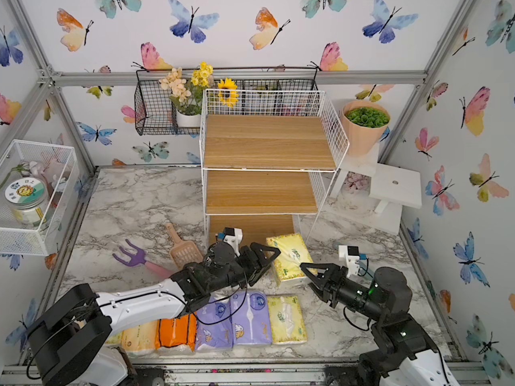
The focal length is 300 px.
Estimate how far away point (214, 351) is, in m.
0.775
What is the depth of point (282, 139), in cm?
72.3
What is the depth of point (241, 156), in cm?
67.8
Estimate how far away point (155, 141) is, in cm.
119.2
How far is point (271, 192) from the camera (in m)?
0.825
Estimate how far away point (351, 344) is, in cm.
81.6
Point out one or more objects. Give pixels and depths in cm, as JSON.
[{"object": "aluminium base rail", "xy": [230, 382], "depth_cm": 76.2}, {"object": "pink pot green plant", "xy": [364, 125], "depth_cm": 85.1}, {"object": "white small stand", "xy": [393, 188], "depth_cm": 95.4}]
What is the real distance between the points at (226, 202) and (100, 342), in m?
0.463
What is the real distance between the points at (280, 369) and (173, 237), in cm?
49.7
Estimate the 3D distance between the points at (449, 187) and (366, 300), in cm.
49.6
